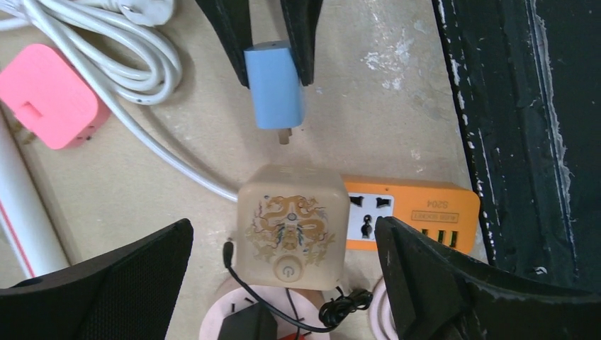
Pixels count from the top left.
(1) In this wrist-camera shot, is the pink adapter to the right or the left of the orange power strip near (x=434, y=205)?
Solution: Left.
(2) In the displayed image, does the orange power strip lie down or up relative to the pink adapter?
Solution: Down.
